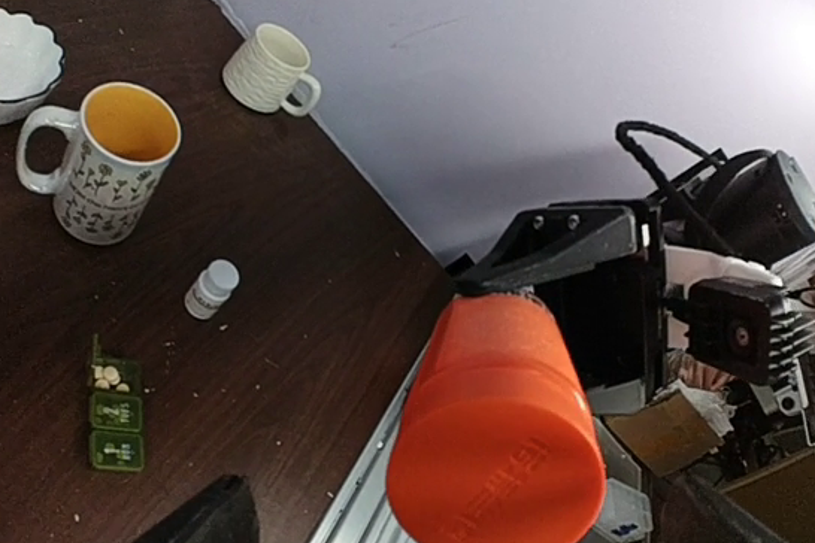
Best lateral move for the gripper to clear the small white bottle: right.
Pushing the small white bottle to the orange cap at 497,472 moves it, in depth from the camera, closer
Considering only the image's vertical axis, the way the orange cap at 497,472 lies from the small white bottle is down.
In the image, the small white bottle is, relative to the orange cap at 497,472, on the left.
